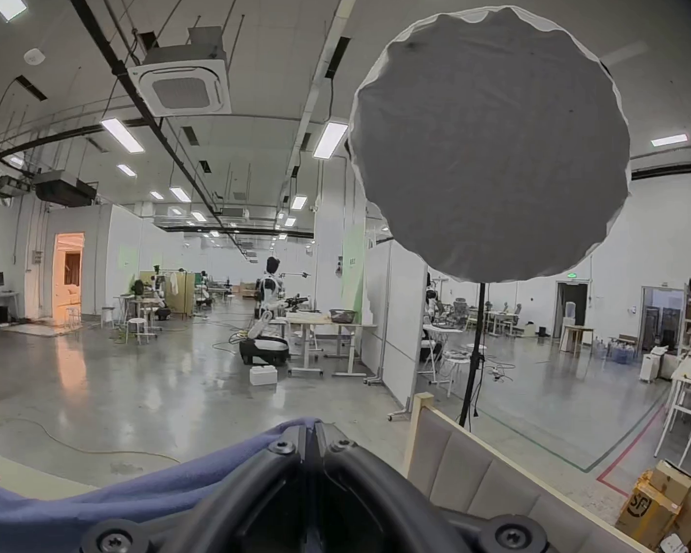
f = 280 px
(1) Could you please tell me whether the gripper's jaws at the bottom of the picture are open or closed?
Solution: They look closed.
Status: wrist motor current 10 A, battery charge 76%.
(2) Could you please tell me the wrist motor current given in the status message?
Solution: The wrist motor current is 10 A.
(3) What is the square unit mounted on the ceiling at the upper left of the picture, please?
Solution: A ceiling air conditioner.
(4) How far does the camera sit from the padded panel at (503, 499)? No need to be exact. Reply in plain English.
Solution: As far as I can tell, the padded panel at (503, 499) is 0.4 metres from the camera.
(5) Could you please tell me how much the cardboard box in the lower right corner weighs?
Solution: Sorry, the photo can't show that.
